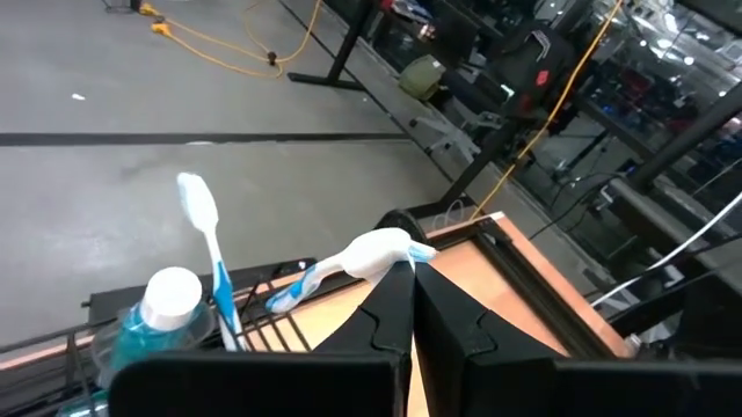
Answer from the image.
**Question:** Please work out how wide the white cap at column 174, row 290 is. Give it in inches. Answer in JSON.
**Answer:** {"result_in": 0.8}

